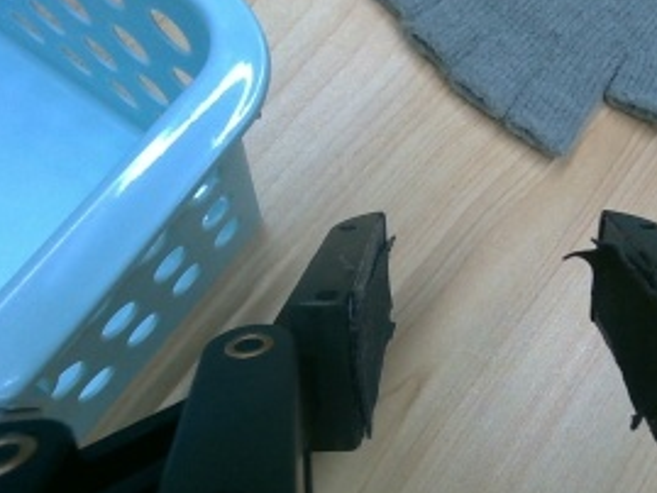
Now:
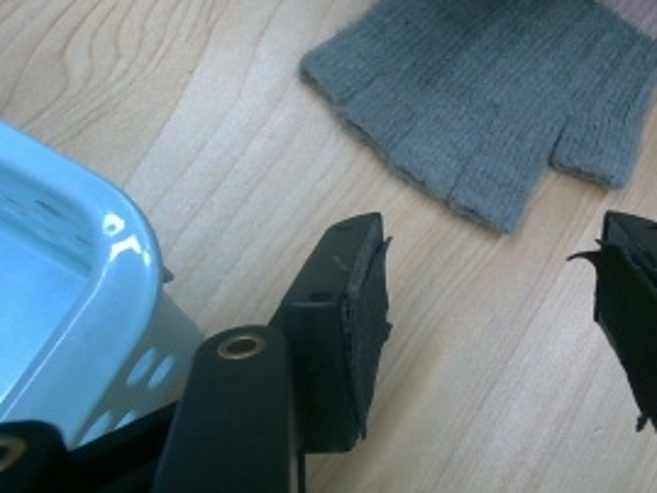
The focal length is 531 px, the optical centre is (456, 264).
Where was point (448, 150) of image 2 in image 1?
[507, 72]
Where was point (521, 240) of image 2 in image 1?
[571, 167]
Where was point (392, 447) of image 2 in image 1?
[434, 344]
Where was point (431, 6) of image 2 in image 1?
out of view
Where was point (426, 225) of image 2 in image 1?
[480, 143]
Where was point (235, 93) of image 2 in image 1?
[307, 1]
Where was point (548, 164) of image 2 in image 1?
[602, 98]
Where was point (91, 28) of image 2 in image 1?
out of view
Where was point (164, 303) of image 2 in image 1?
[240, 152]
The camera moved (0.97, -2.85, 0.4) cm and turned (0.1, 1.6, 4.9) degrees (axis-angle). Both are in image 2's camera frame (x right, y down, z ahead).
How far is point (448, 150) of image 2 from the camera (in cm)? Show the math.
Same point in image 1: (507, 72)
Lens distortion: small
Without the rotation = (507, 72) rotated by (-0.1, -1.6, -4.9) degrees = (476, 70)
Disparity in y = 70 - 150 = -80 px
Pixels from centre = 70 - 264 = -194 px
Depth = (focal length × move down - pixels from centre × move ahead) / disparity = (531 × (-2.85) - (-194) × 0.4) / (-80) = (-1513.35 - (-77.6)) / (-80) = -1435.75 / (-80) = 17.9 cm
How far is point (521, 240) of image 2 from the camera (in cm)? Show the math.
Same point in image 1: (571, 167)
Lens distortion: small
Without the rotation = (571, 167) rotated by (-0.1, -1.6, -4.9) degrees = (547, 160)
Disparity in y = 160 - 240 = -80 px
Pixels from centre = 160 - 264 = -104 px
Depth = (focal length × move down - pixels from centre × move ahead) / disparity = (531 × (-2.85) - (-104) × 0.4) / (-80) = (-1513.35 - (-41.6)) / (-80) = -1471.75 / (-80) = 18.4 cm
